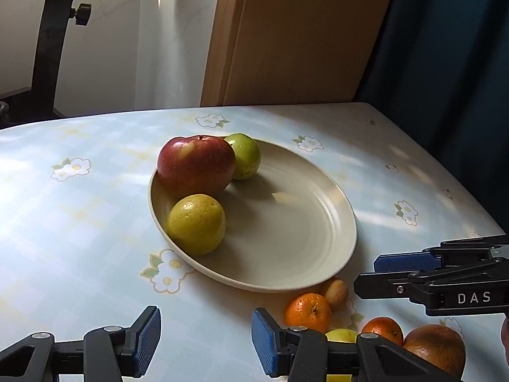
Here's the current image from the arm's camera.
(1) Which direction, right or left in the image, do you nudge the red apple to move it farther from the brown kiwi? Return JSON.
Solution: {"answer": "left"}
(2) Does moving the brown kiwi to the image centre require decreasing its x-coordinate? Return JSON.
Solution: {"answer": "yes"}
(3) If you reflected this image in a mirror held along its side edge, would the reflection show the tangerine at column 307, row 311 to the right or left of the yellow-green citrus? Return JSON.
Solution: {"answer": "left"}
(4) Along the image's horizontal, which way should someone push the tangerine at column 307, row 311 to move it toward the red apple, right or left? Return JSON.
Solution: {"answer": "left"}
